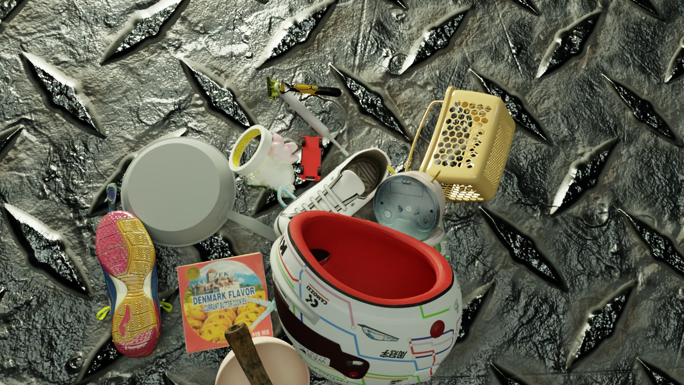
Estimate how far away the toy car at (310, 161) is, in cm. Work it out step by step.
Edge pixels: (312, 136), (309, 180)
Real span across the view ~ 8.1 cm
Apparent span = sqrt((312 - 309)**2 + (180 - 136)**2) = 44 px
Focal length ~ 490 px
Distance = focal length * real span / apparent span = 490 * 8.1 / 44 = 90.2 cm
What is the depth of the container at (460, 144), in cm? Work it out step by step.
Edge pixels: (482, 93), (447, 199)
Real span across the view ~ 20.4 cm
Apparent span = sqrt((482 - 447)**2 + (199 - 93)**2) = 112 px
Distance = focal length * real span / apparent span = 490 * 20.4 / 112 = 89.2 cm
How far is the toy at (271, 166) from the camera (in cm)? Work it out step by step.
Edge pixels: (280, 135), (268, 188)
Real span across the view ~ 9.8 cm
Apparent span = sqrt((280 - 268)**2 + (188 - 135)**2) = 54 px
Distance = focal length * real span / apparent span = 490 * 9.8 / 54 = 88.9 cm
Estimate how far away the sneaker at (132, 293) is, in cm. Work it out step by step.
Edge pixels: (117, 210), (145, 356)
Real span across the view ~ 24.2 cm
Apparent span = sqrt((145 - 117)**2 + (356 - 210)**2) = 149 px
Distance = focal length * real span / apparent span = 490 * 24.2 / 149 = 79.6 cm
